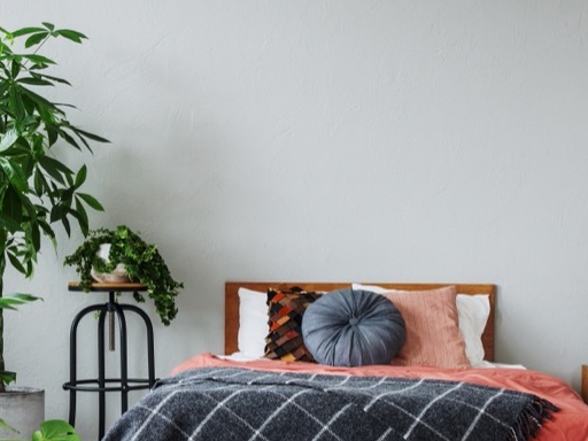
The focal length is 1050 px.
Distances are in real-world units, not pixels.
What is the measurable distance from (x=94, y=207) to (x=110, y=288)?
36 centimetres

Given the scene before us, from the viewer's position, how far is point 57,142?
16.3ft

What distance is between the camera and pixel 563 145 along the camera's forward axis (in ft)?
16.1

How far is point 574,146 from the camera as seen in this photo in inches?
194

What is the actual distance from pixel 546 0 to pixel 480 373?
2046 mm

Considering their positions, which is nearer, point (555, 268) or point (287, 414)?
point (287, 414)

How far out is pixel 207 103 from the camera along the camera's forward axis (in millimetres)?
4985

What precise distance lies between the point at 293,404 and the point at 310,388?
0.13 metres

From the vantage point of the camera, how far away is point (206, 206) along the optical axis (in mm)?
4958

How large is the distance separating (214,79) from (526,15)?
1.49 metres

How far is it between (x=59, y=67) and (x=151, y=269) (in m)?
1.14

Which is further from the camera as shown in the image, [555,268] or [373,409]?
[555,268]

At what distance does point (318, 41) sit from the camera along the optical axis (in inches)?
196

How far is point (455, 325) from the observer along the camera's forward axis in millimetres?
4495

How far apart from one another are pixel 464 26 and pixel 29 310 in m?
2.44

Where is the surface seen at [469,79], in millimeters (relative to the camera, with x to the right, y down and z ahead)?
(819, -653, 4951)

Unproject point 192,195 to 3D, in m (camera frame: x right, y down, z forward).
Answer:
(-0.48, -0.11, 4.96)

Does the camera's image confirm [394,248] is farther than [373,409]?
Yes

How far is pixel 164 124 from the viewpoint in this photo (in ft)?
16.3

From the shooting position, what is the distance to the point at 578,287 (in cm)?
487

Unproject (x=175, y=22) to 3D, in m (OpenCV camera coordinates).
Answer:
(-0.55, -0.92, 5.01)
